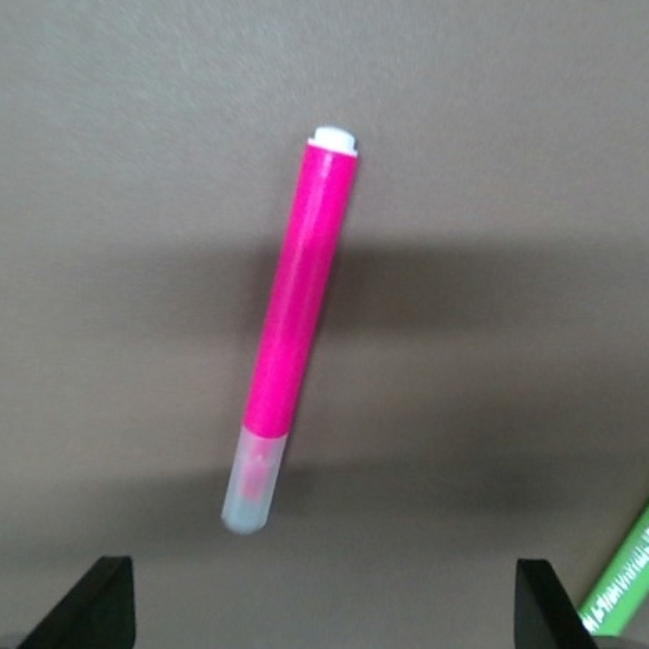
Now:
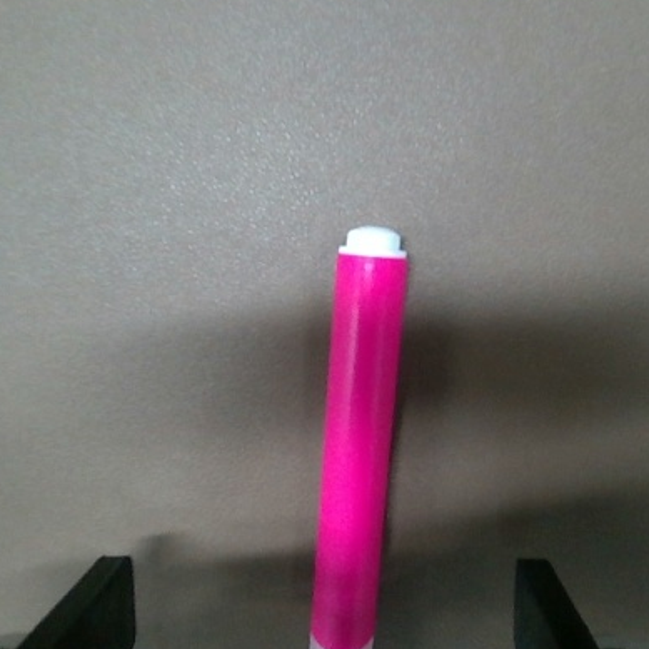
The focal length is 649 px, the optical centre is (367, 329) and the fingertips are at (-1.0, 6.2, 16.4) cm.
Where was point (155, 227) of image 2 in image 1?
[165, 98]
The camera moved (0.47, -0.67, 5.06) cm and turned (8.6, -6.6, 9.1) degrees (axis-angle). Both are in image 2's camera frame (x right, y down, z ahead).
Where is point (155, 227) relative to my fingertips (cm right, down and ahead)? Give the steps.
Match in image 1: (165, 98)
Lens distortion: small
With the camera's turn undone = (165, 98) rotated by (-8.6, 6.6, -9.1) degrees = (226, 234)
Shift in x = 226 − 155 = 71 px
Pixels from centre = 226 − 367 = -141 px
Depth = (focal length × move right − pixels from centre × move ahead) / shift = (649 × 0.47 − (-141) × 5.06) / 71 = (305.03 − (-713.46)) / 71 = 1018.49 / 71 = 14.3 cm
Right of the camera = (x − centre x) × depth / focal length = (155 − 367) × 14.3 / 649 = -4.7 cm
Down from the camera = (y − centre y) × depth / focal length = (227 − 329) × 14.3 / 649 = -2.2 cm
Offset = (right, down, depth) − fingertips = (-4.7, -2.2, 14.3) − (-1.0, 6.2, 16.4) = (-3.7, -8.4, -2.1) cm
Between the fingers? no
